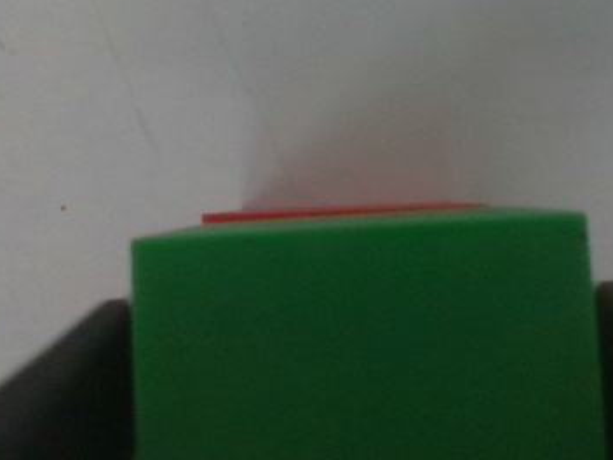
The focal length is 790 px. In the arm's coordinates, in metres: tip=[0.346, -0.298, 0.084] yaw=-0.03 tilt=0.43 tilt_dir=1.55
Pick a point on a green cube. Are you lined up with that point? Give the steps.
Green cube: pixel (363, 337)
Going straight down, the gripper lands at: (373, 340)
Offset right in the picture ≈ -0.002 m
Offset up in the picture ≈ 0.007 m
Picture right, in the arm's axes = (cos(yaw), sin(yaw)) = (cos(-0.03), sin(-0.03)) = (1.000, -0.030)
Picture up, in the arm's axes = (-sin(yaw), cos(yaw)) = (0.030, 1.000)
Move = offset right × picture right + offset up × picture up = -0.002 × (1.000, -0.030) + 0.007 × (0.030, 1.000) = (-0.002, 0.007) m
New position = tip + move = (0.346, -0.298) + (-0.002, 0.007) = (0.344, -0.291) m
Distance to move = √((-0.002)² + 0.007²) = 0.007 m
Lined up (within 0.02 m)? 0.007 < 0.02, so yes
